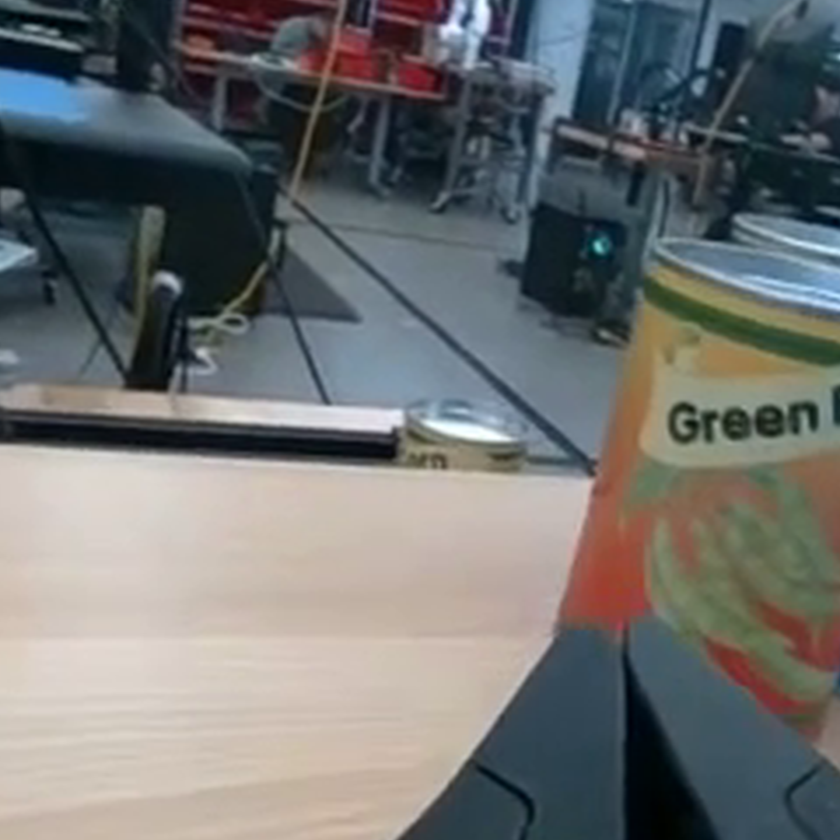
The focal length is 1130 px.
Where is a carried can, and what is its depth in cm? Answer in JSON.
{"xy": [456, 439], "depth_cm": 57.9}
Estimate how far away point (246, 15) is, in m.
4.328
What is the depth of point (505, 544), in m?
0.331
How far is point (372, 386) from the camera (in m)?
3.229
